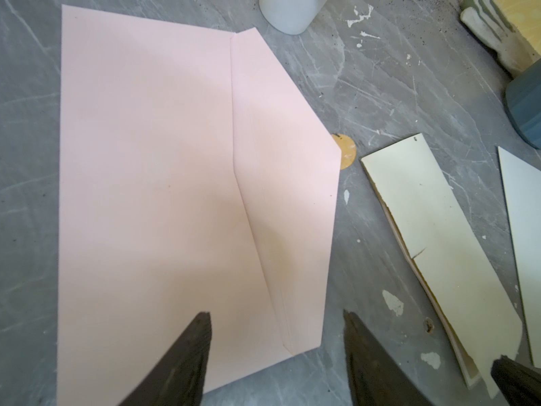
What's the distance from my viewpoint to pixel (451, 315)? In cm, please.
18.5 cm.
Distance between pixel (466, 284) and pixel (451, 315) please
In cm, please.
3.5 cm.
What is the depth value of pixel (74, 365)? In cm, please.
10.4 cm.
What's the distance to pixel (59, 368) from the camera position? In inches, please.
4.0 in.
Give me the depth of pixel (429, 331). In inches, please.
6.9 in.
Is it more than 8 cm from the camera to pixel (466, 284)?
Yes.
